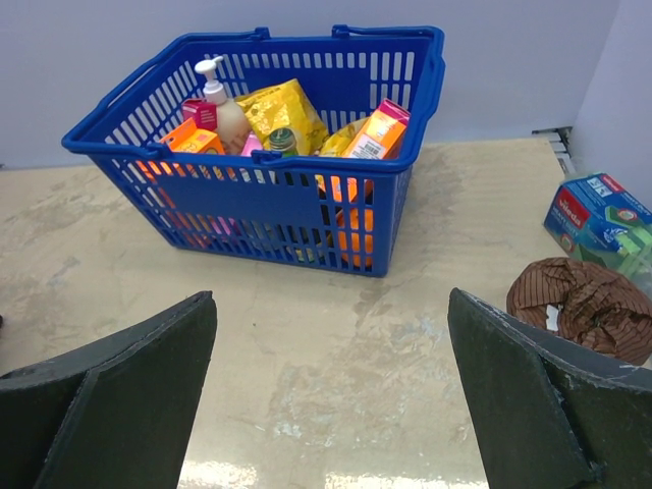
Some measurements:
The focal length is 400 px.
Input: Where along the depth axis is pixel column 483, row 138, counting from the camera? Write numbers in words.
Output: seven hundred nine millimetres
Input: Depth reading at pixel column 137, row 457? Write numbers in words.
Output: ninety millimetres
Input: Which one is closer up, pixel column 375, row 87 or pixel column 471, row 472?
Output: pixel column 471, row 472
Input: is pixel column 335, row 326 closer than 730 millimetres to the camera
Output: yep
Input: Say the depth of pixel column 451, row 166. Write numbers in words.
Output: six hundred forty-two millimetres
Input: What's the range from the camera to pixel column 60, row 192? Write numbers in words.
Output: seven hundred thirty-seven millimetres
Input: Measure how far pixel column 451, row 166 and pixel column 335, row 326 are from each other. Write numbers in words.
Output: three hundred thirty-four millimetres
